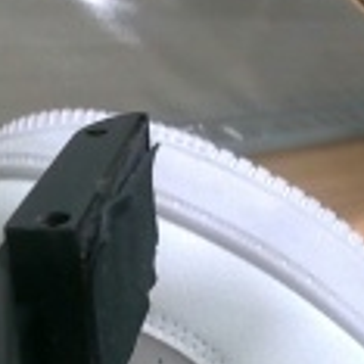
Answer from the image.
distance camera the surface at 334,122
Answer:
41.5 centimetres, roughly.
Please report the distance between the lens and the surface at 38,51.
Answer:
Maybe 36.3 centimetres.
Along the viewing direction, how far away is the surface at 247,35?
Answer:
Maybe 45.7 centimetres.
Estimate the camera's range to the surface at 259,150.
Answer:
Roughly 36.9 centimetres.
